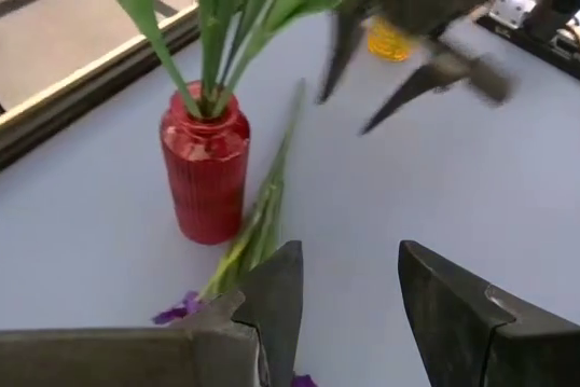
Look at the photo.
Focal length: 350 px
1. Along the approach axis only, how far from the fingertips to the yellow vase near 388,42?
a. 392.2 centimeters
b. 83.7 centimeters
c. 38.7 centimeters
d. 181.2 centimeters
c. 38.7 centimeters
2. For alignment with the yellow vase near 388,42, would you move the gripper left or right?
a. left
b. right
b. right
